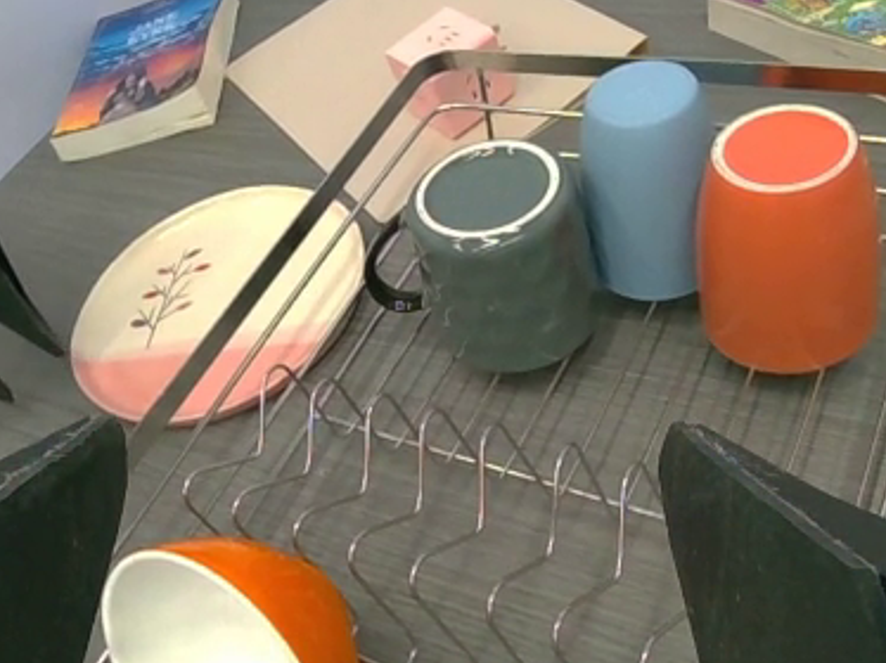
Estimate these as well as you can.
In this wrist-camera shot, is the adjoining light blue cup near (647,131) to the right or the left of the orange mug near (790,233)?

left

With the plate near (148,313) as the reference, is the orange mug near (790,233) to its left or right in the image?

right

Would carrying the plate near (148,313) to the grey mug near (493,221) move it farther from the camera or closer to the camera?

closer

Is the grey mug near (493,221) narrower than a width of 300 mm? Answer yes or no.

yes

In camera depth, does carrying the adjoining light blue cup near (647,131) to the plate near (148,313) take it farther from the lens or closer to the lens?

farther

